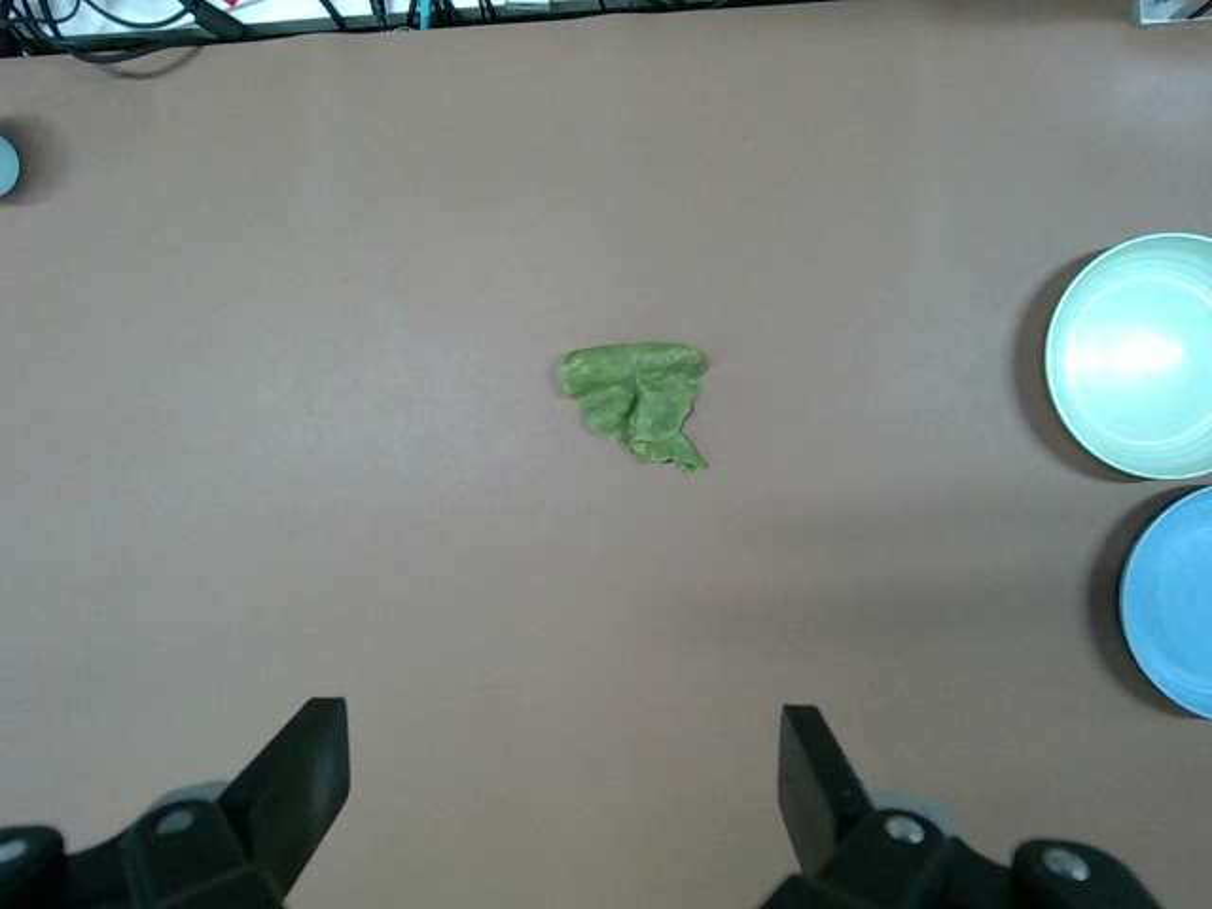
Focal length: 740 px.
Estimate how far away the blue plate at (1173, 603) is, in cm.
60.4
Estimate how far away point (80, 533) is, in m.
0.630
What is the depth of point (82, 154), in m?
0.628
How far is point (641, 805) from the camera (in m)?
0.622
